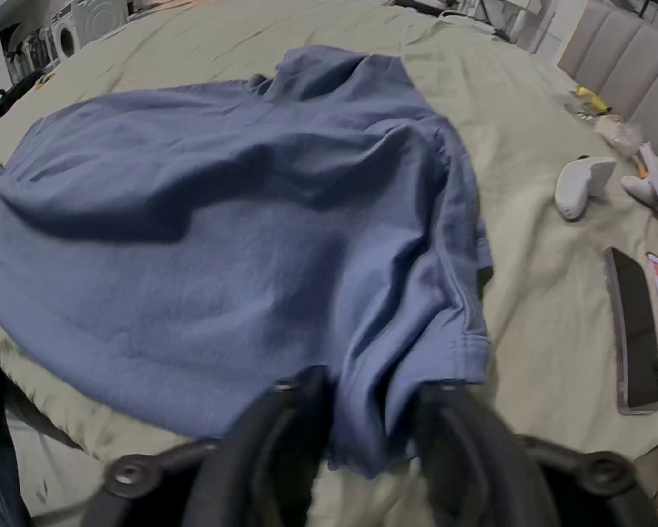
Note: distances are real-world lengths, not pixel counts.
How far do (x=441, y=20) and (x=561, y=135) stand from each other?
655mm

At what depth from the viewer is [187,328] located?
0.128 metres

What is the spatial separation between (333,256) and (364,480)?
0.119 metres

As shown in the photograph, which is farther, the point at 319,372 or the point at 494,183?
the point at 494,183

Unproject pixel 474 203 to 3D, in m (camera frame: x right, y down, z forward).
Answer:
(0.102, -0.042, 0.168)

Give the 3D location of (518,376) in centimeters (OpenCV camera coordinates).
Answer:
(10.9, 6.9, 12.4)

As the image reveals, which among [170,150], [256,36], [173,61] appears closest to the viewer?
[170,150]

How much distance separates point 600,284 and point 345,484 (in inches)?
9.79

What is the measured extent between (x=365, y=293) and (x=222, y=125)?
189 mm

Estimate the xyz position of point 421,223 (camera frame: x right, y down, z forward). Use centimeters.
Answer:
(5.1, -2.2, 14.3)

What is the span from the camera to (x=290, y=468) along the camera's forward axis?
6.8 centimetres

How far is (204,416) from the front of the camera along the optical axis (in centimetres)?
11.0

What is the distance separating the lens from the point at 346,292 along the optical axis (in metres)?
0.135

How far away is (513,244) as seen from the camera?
163 millimetres

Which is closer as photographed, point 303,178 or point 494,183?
point 303,178

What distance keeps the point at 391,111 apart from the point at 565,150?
0.265 m

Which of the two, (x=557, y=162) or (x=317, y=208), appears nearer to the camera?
(x=317, y=208)

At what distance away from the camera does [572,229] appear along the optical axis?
0.579 feet

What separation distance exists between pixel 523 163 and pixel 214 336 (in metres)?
0.301

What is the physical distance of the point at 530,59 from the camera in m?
0.491

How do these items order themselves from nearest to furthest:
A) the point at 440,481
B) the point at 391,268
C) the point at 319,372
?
the point at 440,481
the point at 319,372
the point at 391,268

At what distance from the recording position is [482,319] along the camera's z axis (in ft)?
0.380

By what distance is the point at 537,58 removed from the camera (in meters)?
0.538
